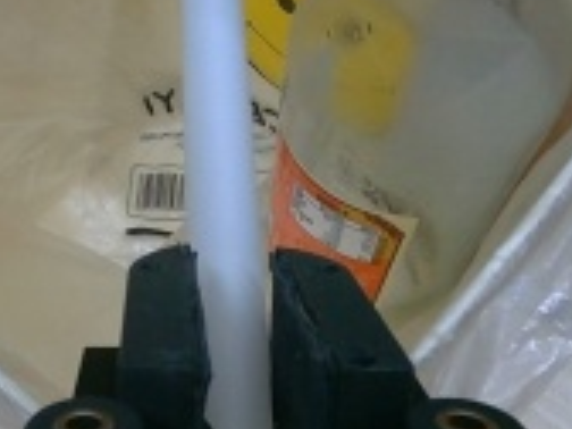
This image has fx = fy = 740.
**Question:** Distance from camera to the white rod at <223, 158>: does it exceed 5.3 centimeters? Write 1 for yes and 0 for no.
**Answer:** 1

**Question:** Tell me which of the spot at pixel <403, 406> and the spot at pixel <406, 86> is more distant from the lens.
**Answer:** spot at pixel <406, 86>

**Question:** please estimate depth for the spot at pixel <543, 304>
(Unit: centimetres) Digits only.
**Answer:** 19.0

